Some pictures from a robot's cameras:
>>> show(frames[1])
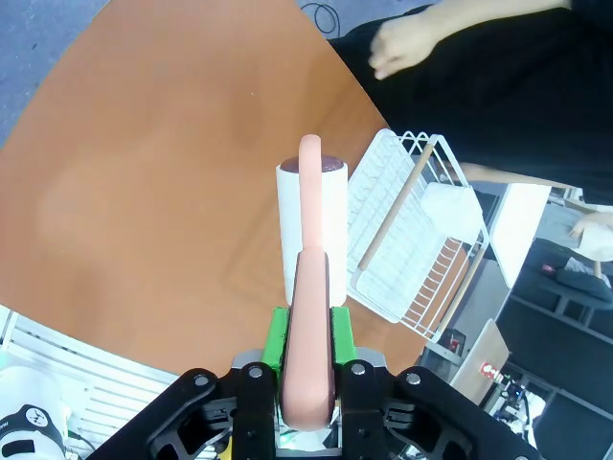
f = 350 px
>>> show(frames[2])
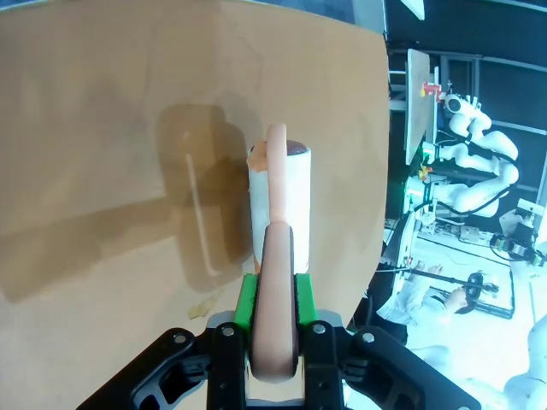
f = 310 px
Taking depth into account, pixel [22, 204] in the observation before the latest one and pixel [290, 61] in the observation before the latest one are 43.2 cm apart.
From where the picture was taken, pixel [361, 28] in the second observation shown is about 43.7 cm away.
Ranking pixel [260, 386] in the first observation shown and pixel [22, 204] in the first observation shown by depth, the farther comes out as pixel [22, 204] in the first observation shown.
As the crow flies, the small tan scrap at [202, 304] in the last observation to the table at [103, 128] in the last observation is 14.8 cm.
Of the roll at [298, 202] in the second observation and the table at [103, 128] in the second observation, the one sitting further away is the roll.
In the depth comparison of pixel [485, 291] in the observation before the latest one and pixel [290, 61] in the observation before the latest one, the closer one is pixel [290, 61] in the observation before the latest one.
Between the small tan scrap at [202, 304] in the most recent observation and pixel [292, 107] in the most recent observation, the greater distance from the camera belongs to pixel [292, 107] in the most recent observation.
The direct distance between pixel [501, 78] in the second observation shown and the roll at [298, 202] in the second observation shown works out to 434.5 cm.
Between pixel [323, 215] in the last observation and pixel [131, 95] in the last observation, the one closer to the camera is pixel [131, 95] in the last observation.
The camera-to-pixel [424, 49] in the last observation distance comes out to 344.1 cm.
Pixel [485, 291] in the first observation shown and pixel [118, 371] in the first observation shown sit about 395.2 cm from each other.
